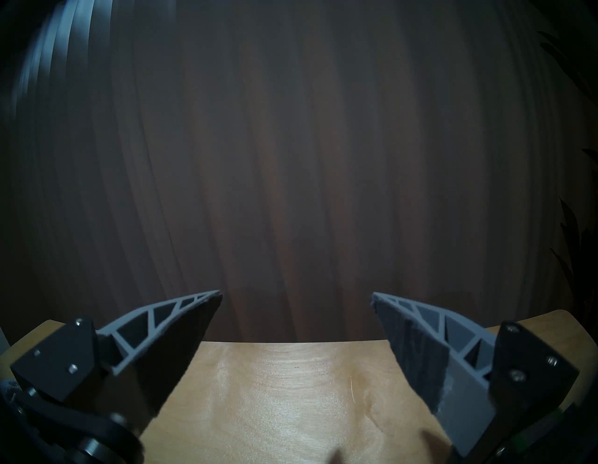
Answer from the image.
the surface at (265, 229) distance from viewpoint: 871 mm.
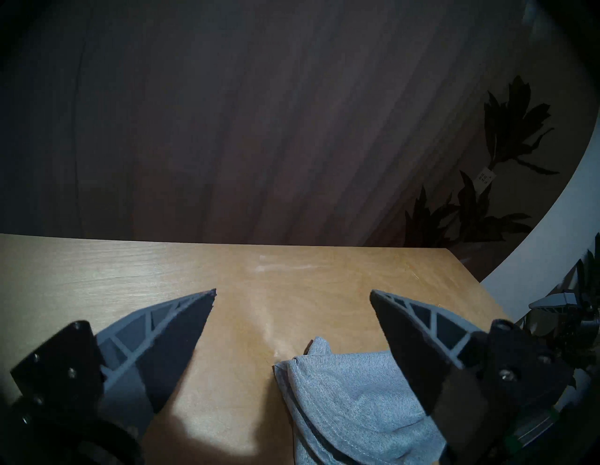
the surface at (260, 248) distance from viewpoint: 343 mm.
